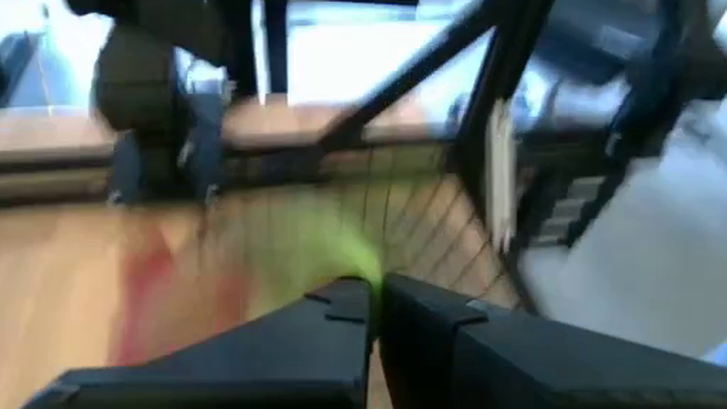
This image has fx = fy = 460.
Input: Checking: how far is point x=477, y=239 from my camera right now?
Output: approx. 55 centimeters
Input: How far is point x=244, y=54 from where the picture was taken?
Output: approx. 87 centimeters
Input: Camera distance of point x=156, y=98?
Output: approx. 43 centimeters
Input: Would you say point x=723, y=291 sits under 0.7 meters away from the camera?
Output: no
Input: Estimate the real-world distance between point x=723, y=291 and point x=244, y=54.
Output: approx. 174 centimeters
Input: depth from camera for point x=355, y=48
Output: approx. 190 centimeters
